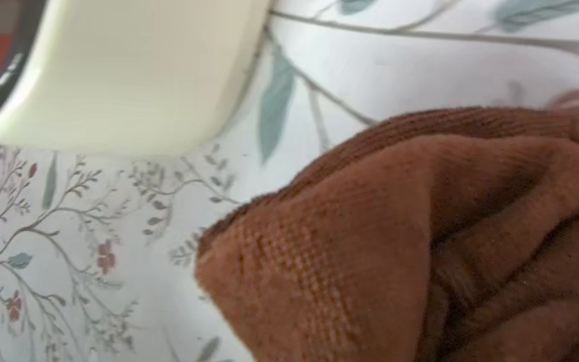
farther from camera: the spot at pixel (156, 38) or the spot at pixel (433, 340)? Answer: spot at pixel (156, 38)
farther from camera: the spot at pixel (194, 352) or the spot at pixel (524, 116)? Answer: spot at pixel (194, 352)
farther from camera: the spot at pixel (90, 234) or the spot at pixel (361, 260)? Answer: spot at pixel (90, 234)
So is the spot at pixel (311, 24) further from the camera than 0.09 m, would you say? Answer: Yes
